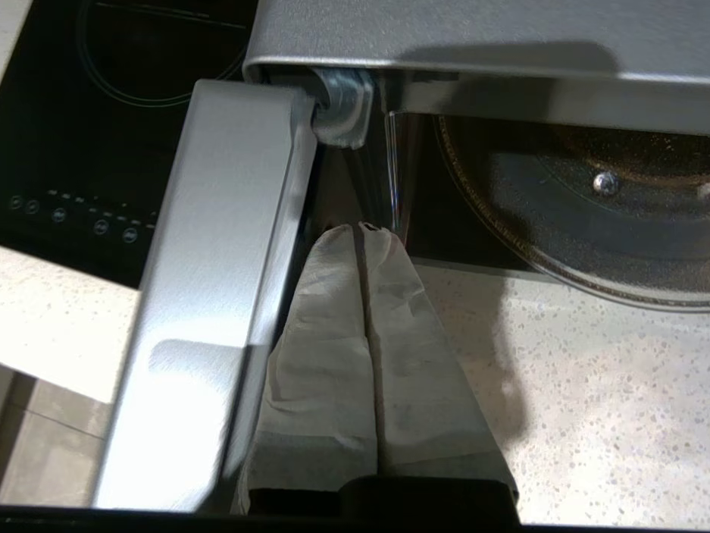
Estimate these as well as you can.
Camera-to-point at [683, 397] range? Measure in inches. 13.6 in
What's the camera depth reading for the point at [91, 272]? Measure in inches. 15.5 in
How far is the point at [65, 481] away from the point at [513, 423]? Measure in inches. 50.9 in
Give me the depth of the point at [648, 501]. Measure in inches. 13.2 in
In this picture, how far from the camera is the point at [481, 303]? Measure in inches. 14.4 in
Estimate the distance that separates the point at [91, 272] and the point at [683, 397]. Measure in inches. 17.8 in
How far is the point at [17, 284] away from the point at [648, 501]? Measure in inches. 20.3 in
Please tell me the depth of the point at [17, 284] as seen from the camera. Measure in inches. 15.9 in
